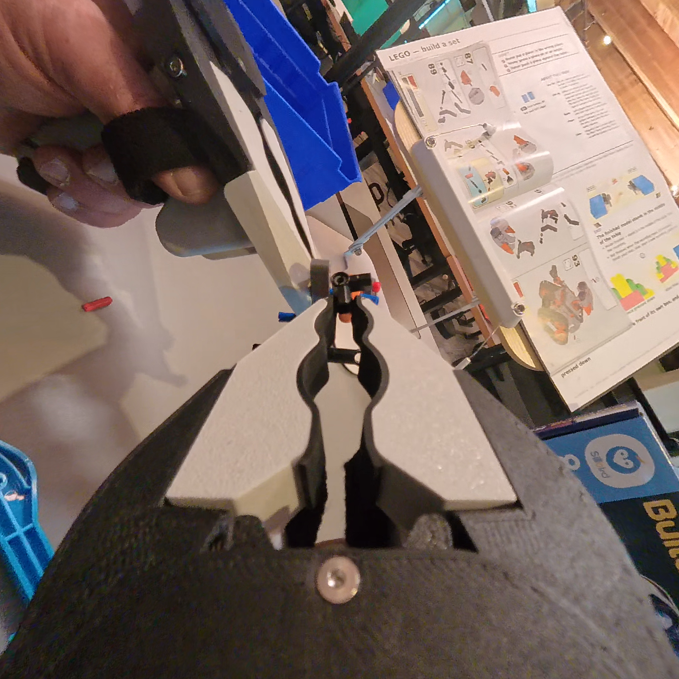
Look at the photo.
Say which is more distant from the camera: point 143,506 or point 589,277.
[a] point 143,506
[b] point 589,277
b
Depth of point 585,158 from the viewer?
[a] 0.220 m
[b] 0.417 m
[c] 0.791 m
b
Q: distance between point 585,158 and point 412,136?
[a] 0.216 m
[b] 0.148 m
a
